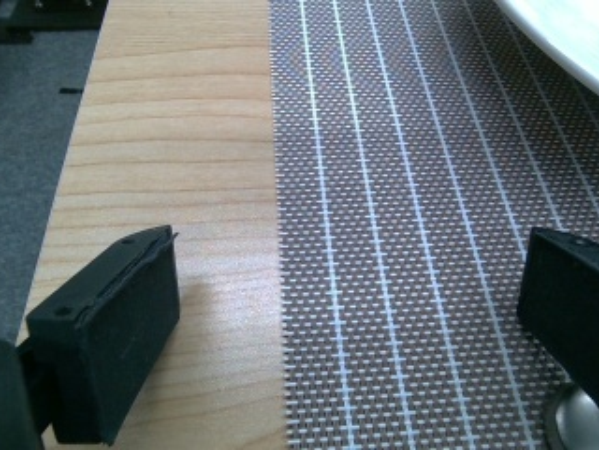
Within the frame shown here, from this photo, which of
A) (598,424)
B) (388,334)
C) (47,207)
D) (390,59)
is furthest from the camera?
(47,207)

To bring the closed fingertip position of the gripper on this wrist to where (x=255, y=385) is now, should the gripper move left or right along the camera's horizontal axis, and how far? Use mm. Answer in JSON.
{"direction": "left", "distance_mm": 23}

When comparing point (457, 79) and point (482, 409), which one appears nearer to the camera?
point (482, 409)

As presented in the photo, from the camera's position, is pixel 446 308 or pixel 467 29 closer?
pixel 446 308

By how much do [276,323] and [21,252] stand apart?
0.94 m

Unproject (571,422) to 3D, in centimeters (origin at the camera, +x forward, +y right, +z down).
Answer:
(7.8, 5.4, 3.9)

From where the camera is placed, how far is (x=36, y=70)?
3.615 ft

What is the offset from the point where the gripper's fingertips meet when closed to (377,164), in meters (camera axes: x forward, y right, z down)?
(0.005, 0.009, -0.025)

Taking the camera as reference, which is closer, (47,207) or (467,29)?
(467,29)

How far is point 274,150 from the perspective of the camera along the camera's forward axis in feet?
0.40

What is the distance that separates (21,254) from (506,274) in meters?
0.97

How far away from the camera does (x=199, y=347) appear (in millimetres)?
95

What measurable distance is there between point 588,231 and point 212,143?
0.11 meters

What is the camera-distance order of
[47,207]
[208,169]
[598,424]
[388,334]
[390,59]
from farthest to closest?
[47,207]
[390,59]
[208,169]
[388,334]
[598,424]

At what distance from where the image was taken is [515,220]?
10.9 cm

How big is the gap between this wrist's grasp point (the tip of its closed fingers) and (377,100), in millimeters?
52

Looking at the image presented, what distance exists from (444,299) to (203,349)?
0.194 feet

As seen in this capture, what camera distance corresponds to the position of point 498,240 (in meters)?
0.11

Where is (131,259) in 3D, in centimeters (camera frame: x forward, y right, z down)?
(7.3, -3.0, 0.6)

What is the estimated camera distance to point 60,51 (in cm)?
113.7

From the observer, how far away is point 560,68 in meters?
0.14

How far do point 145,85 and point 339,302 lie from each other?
0.317 ft

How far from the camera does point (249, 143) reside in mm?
123

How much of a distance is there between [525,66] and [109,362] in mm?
151

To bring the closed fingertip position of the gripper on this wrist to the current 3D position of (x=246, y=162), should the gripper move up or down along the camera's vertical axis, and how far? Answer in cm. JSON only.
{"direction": "up", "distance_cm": 2.6}

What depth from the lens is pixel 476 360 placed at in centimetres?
9.2

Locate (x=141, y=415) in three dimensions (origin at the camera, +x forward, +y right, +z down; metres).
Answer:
(0.088, -0.034, 0.041)
